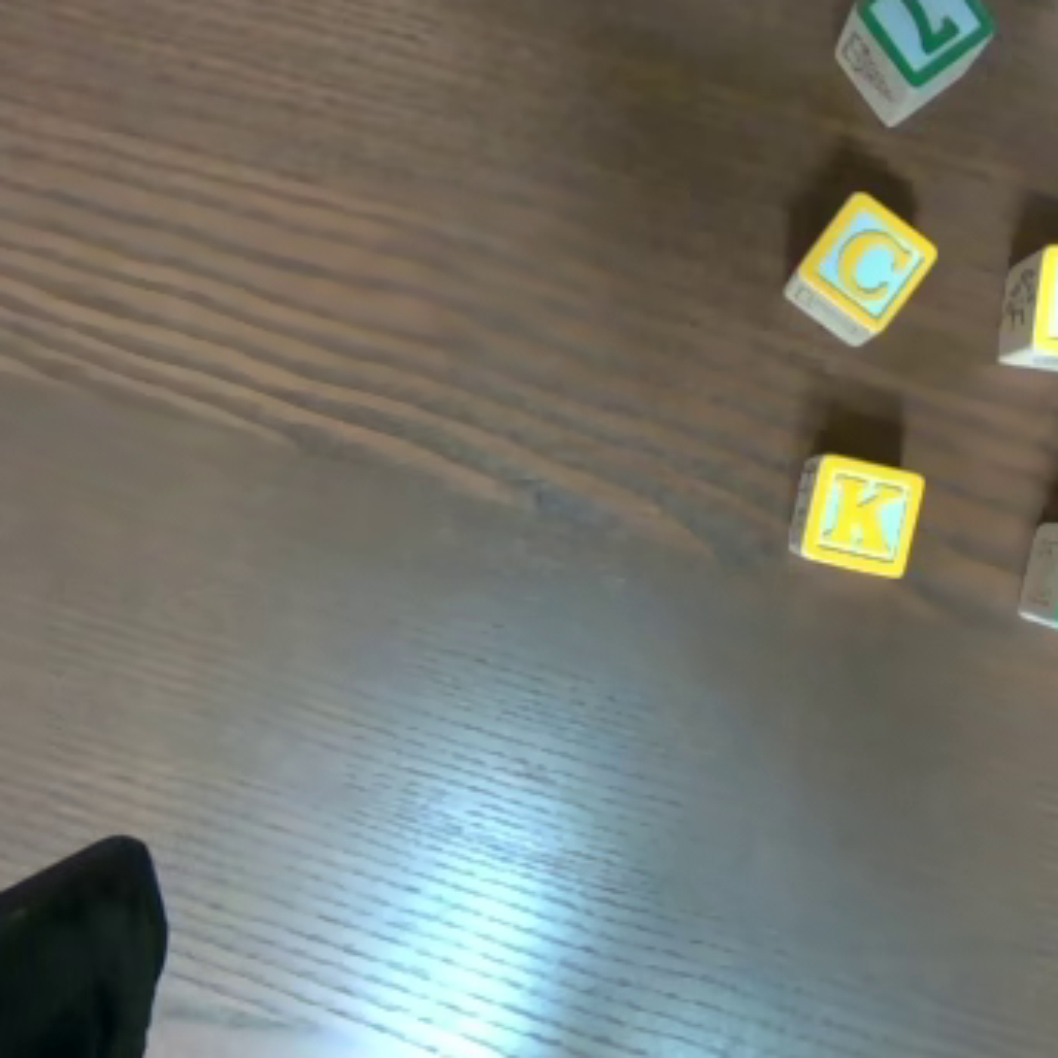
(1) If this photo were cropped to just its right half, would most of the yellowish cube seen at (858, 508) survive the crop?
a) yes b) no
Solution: a
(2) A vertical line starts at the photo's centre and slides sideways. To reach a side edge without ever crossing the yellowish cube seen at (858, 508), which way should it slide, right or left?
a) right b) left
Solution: b
